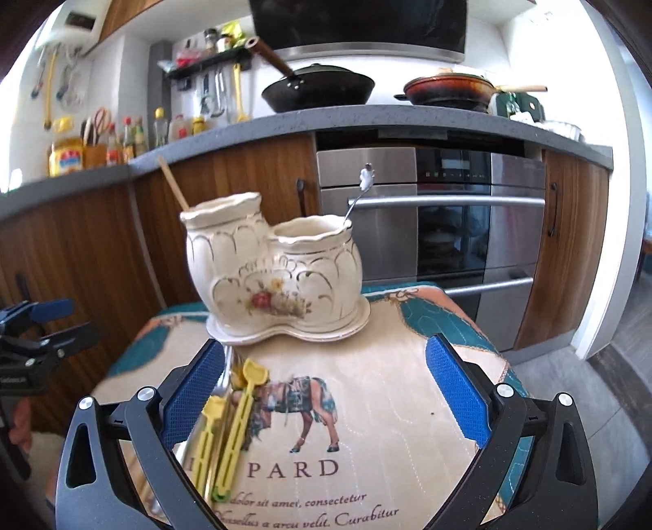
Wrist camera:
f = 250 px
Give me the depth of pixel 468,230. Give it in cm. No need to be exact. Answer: 51 centimetres
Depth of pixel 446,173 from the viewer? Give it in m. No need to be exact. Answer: 0.46 metres
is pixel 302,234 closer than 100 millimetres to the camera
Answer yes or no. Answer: No
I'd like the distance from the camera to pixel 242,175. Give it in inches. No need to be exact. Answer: 19 inches
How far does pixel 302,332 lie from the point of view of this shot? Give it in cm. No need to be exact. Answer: 24 centimetres
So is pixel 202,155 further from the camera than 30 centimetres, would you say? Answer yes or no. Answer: Yes
